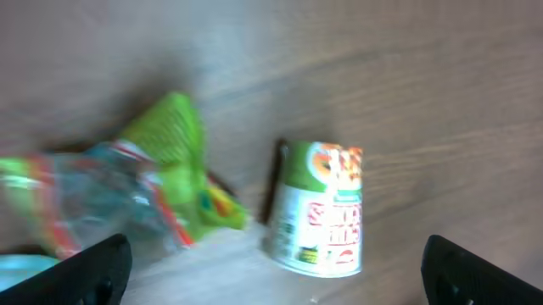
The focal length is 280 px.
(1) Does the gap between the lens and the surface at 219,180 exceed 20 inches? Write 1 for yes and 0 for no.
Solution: 0
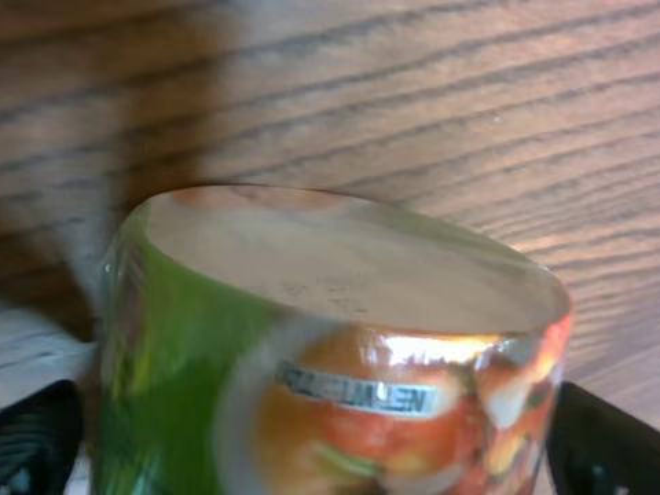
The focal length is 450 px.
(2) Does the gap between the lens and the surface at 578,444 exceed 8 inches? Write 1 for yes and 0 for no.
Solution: 0
